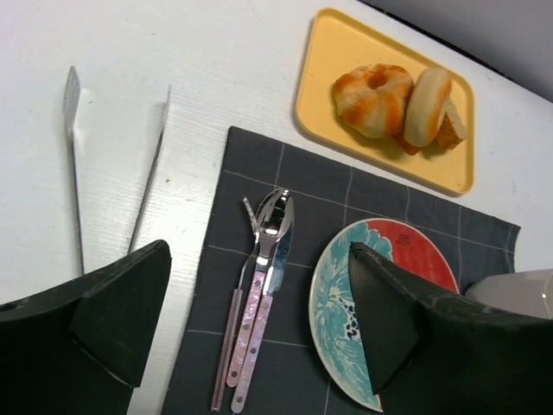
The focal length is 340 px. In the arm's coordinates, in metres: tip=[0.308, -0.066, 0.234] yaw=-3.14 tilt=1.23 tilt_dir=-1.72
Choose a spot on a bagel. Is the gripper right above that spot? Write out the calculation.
Bagel: at (371, 94)
Where the gripper would land: (182, 289)
Offset right in the image ≈ 0.206 m
Offset up in the image ≈ 0.246 m
Image right, in the arm's axes = (cos(yaw), sin(yaw)) = (cos(-3.14), sin(-3.14)) = (-1.000, -0.002)
Image up, in the arm's axes = (-sin(yaw), cos(yaw)) = (0.002, -1.000)
Move = offset right × image right + offset up × image up = 0.206 × (-1.000, -0.002) + 0.246 × (0.002, -1.000) = (-0.206, -0.246) m
Goal = tip + move = (0.308, -0.066) + (-0.206, -0.246) = (0.102, -0.312) m
Length of the move = √((-0.206)² + (-0.246)²) = 0.321 m
Lined up (within 0.02 m)? 0.321 ≥ 0.02, so no
